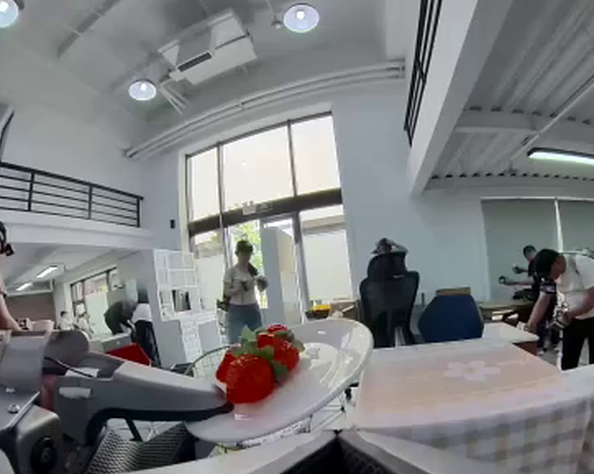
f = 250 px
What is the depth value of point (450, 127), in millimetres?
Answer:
~2191 millimetres
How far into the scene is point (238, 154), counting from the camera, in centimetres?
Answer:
~580.4 centimetres
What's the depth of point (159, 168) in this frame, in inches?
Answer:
~238.7 inches
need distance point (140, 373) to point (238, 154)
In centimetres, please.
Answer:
~612.5 centimetres
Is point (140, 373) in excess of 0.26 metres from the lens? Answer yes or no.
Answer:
no
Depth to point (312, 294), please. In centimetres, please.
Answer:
~483.5 centimetres
